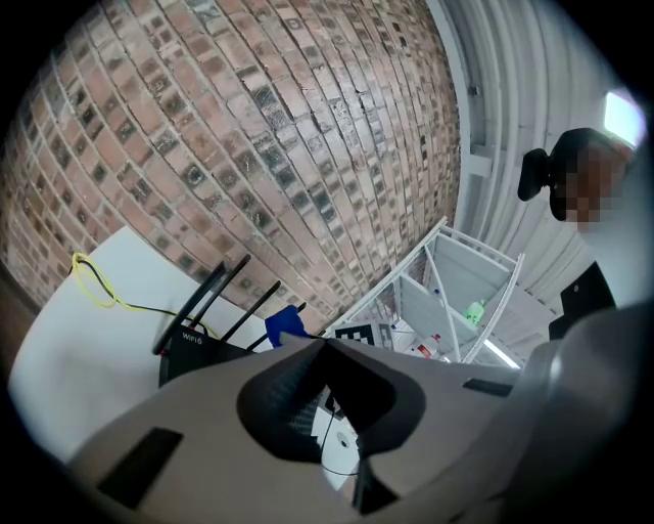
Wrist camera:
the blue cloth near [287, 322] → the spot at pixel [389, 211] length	64.7 centimeters
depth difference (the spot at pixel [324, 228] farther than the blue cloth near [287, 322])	25.6 centimeters
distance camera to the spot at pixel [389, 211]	67.8 centimeters
